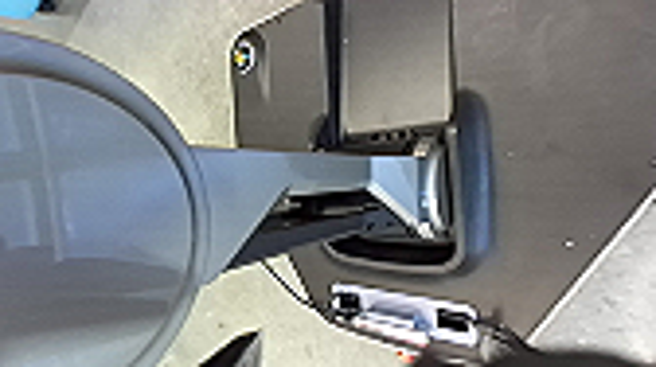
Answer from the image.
- i need the depth for the spot at [521, 130]
I need it in centimetres.
- 38.8cm
- camera to the spot at [103, 130] distance pls
I need it in centimetres.
- 12.9cm
- Which one is more distant from the lens: the spot at [486, 197] or the spot at [353, 263]?
- the spot at [353, 263]
